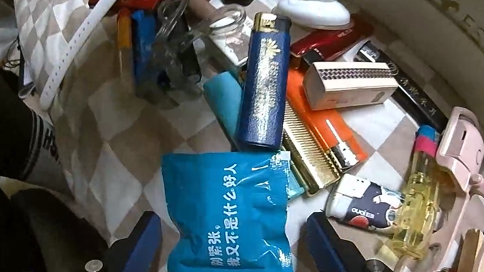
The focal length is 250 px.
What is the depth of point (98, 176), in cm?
14.1
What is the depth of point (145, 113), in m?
0.14
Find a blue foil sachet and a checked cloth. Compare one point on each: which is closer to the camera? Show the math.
Blue foil sachet: at (228, 215), depth ≈ 11.6 cm
Checked cloth: at (101, 156), depth ≈ 14.1 cm
Comparison: 11.6 < 14.1
Answer: blue foil sachet
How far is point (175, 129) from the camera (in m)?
0.14
